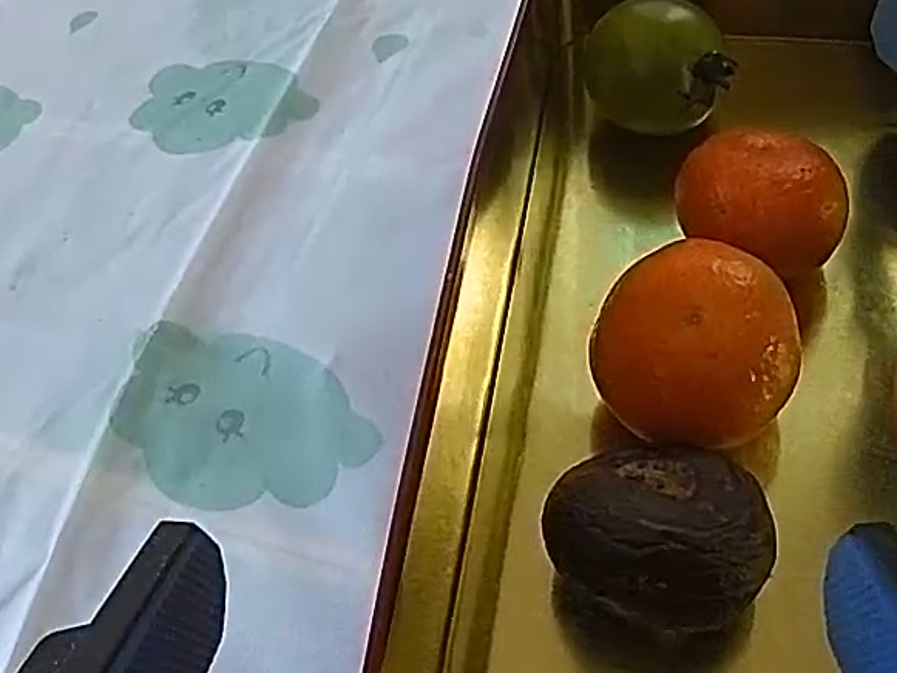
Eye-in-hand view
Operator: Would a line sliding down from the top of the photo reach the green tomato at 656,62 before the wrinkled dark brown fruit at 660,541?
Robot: yes
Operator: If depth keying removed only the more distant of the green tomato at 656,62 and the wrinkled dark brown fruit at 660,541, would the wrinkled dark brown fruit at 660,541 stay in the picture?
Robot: yes
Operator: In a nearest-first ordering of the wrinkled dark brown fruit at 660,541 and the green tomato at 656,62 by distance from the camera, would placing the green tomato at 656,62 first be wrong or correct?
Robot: wrong
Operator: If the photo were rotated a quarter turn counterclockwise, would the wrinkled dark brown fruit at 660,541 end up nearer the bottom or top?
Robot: top
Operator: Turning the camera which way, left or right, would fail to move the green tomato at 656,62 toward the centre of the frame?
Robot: left
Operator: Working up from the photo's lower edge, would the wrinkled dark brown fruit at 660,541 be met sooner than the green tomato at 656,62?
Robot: yes
